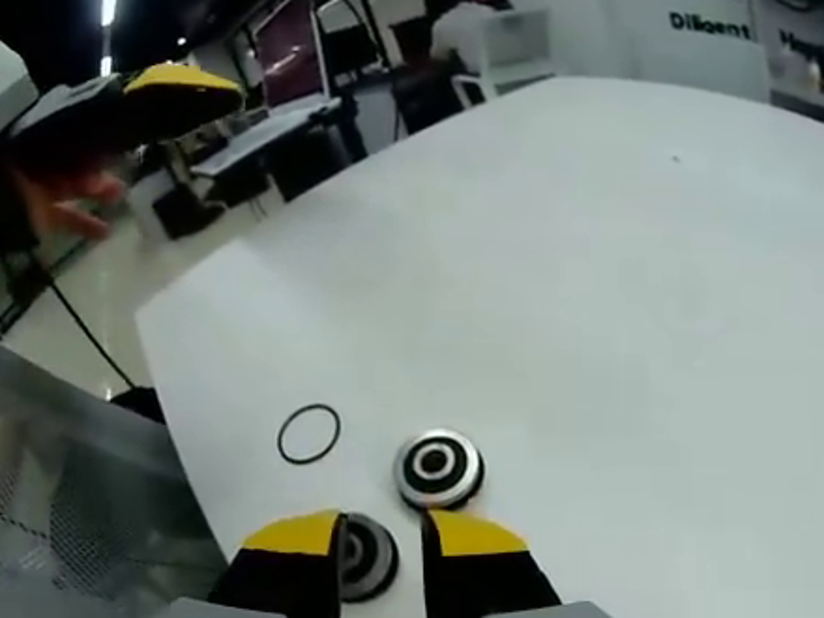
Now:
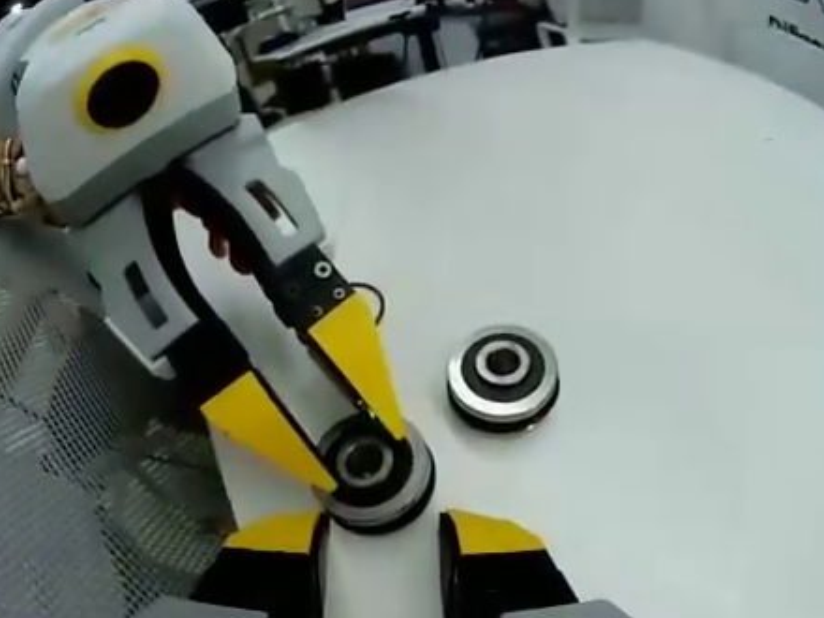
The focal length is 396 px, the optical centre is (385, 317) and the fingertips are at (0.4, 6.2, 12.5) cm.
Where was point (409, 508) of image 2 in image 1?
[379, 583]
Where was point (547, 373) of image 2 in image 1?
[471, 461]
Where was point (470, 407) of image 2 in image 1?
[415, 500]
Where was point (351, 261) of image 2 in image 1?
[303, 383]
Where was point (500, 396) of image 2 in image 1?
[436, 488]
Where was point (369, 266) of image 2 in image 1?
[321, 384]
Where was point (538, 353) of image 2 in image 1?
[461, 447]
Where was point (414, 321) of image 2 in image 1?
[364, 430]
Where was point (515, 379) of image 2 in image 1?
[445, 472]
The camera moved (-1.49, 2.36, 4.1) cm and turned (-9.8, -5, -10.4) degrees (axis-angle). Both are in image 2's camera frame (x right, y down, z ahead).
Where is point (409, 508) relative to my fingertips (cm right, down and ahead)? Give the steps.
In image 1: (379, 583)
Lens distortion: too large to triangulate
Estimated depth ≈ 11.7 cm
Right of the camera ≈ 0.8 cm
Down from the camera ≈ 6.2 cm
Offset = (right, down, depth) - fingertips = (0.8, 6.2, 11.7) - (0.4, 6.2, 12.5) = (0.4, 0.0, -0.8) cm
Is that point where the fingertips would close? yes
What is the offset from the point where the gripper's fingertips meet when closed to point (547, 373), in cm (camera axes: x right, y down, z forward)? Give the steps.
In image 1: (471, 461)
Lens distortion: too large to triangulate
Estimated depth ≈ 13.4 cm
Right of the camera ≈ 5.9 cm
Down from the camera ≈ 2.0 cm
Offset = (right, down, depth) - fingertips = (5.9, 2.0, 13.4) - (0.4, 6.2, 12.5) = (5.5, -4.2, 0.9) cm
Is that point where the fingertips would close? no
